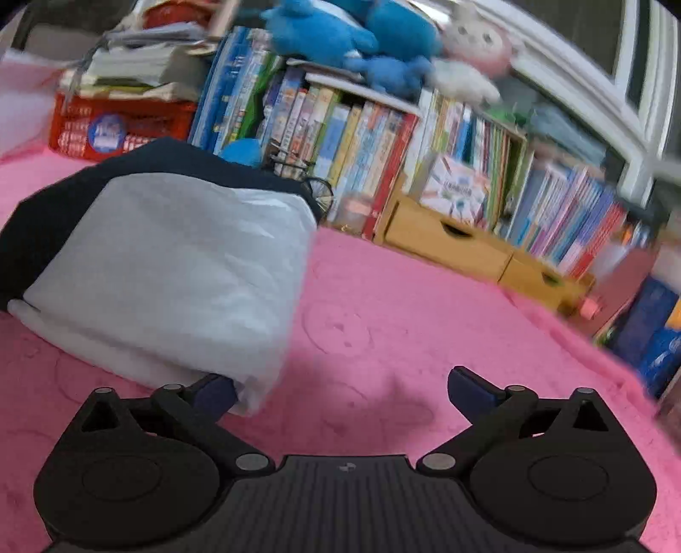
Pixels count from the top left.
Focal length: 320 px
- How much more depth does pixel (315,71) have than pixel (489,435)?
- The gap is 365mm.
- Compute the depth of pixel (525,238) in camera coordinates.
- Close to 529mm.
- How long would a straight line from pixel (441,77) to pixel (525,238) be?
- It comes to 337mm.
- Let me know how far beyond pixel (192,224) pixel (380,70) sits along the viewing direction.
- About 230mm further away.
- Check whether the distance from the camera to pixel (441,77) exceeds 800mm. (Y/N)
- N
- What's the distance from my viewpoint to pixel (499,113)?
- I'd estimate 500mm.
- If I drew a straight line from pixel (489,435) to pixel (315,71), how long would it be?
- roughly 549mm
